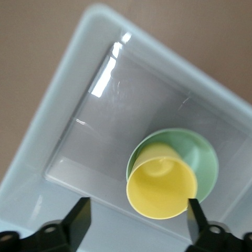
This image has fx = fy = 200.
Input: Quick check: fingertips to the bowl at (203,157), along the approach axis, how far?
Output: 133 millimetres
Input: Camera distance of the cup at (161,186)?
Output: 277 millimetres
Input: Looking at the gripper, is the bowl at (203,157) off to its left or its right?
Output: right
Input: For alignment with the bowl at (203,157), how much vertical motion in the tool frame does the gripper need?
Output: up: 9 millimetres
